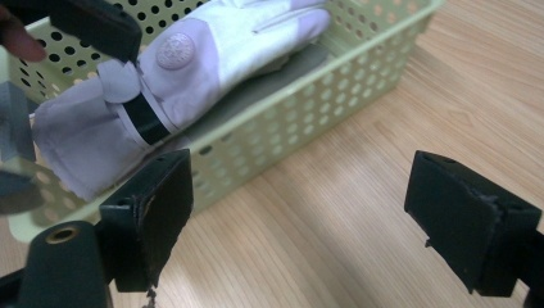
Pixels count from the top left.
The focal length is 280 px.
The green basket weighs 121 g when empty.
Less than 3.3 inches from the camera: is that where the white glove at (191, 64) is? no
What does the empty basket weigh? 121 g
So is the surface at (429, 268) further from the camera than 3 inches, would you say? yes
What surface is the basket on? It is on a light wood-grain surface.
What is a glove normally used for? Covering and protecting a hand
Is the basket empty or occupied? Occupied
